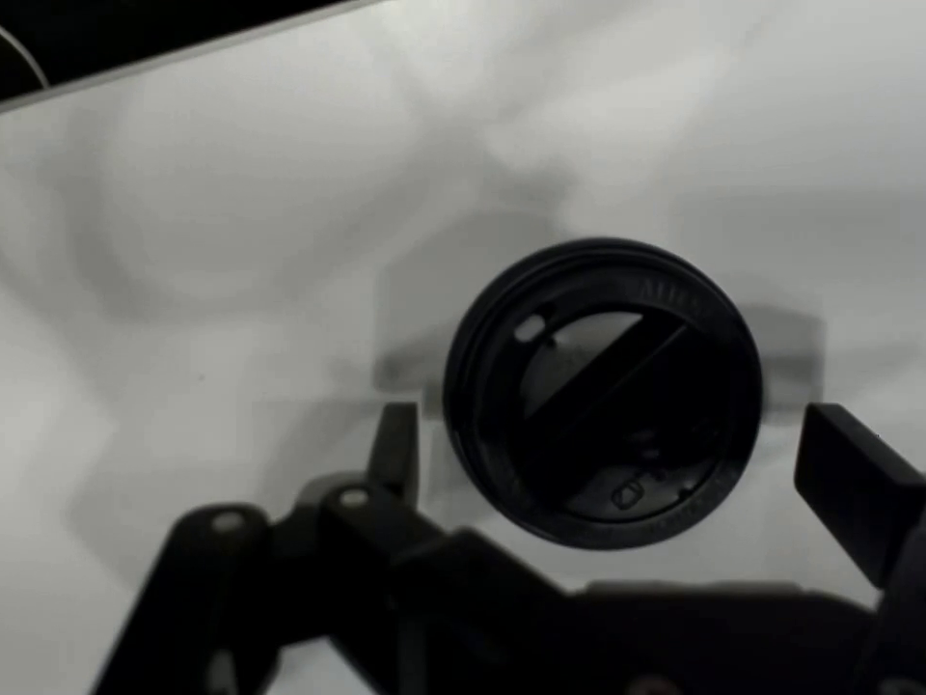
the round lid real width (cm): 7.4
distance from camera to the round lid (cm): 15.8
